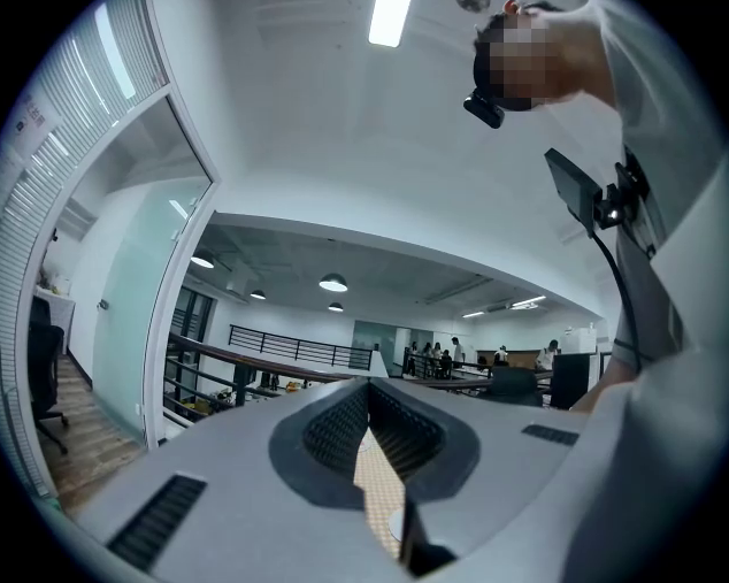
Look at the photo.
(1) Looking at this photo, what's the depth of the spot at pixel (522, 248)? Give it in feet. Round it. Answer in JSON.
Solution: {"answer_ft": 6}
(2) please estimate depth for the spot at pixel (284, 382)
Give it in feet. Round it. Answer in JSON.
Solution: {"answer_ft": 21}
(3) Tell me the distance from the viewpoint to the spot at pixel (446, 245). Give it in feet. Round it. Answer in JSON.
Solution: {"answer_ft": 5}
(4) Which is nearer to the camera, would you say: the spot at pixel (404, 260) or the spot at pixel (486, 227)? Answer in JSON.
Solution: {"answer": "spot at pixel (486, 227)"}
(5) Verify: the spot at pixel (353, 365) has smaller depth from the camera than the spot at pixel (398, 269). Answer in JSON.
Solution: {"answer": false}
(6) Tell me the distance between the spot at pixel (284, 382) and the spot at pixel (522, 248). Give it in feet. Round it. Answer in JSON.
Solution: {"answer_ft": 27}
